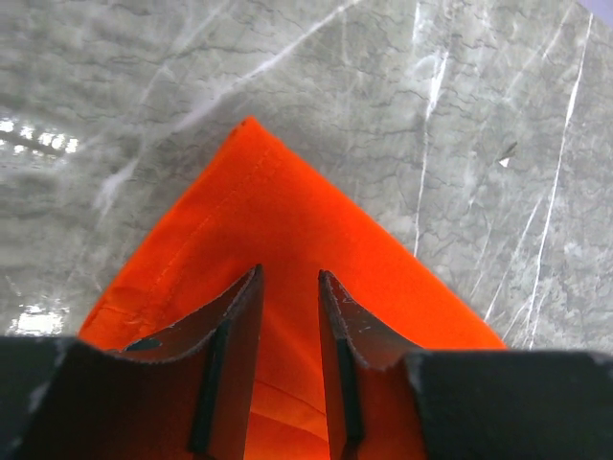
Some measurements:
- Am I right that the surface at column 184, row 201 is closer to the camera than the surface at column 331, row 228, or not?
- yes
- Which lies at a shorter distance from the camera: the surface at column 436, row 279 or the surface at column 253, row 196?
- the surface at column 253, row 196
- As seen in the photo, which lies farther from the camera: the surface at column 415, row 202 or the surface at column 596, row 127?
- the surface at column 596, row 127
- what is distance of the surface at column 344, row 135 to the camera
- 6.3 inches
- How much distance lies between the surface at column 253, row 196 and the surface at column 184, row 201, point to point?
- 1.0 inches
